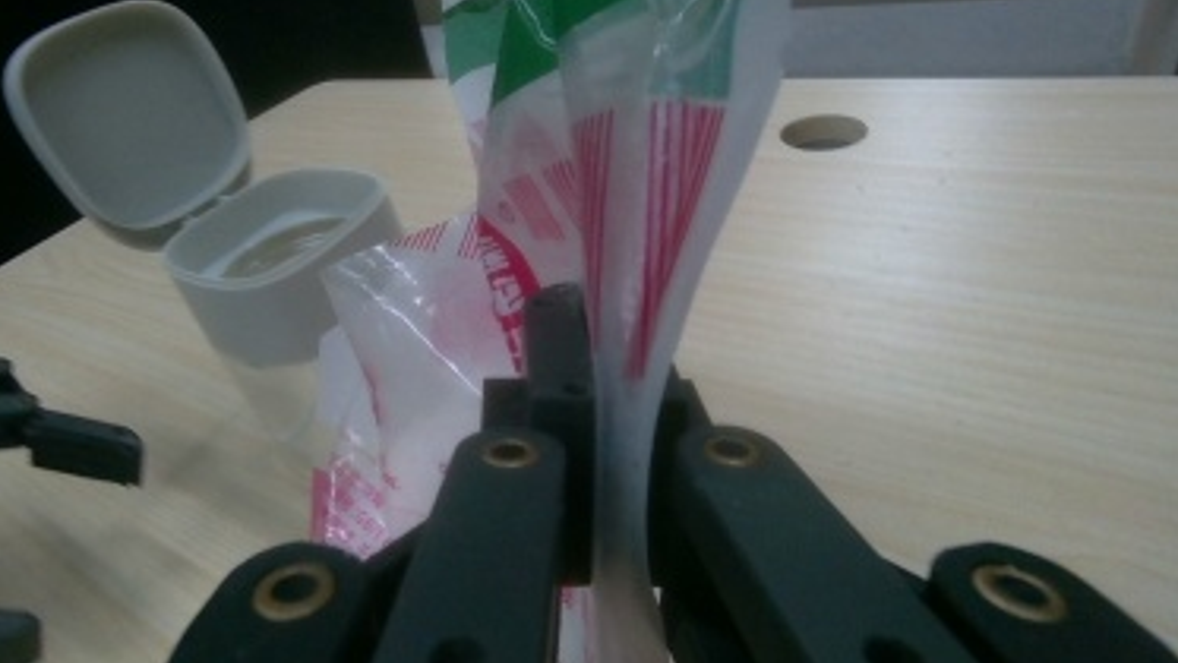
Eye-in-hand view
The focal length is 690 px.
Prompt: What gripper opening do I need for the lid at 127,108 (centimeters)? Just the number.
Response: 7.6

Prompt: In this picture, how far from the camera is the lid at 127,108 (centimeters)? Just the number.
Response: 24.9

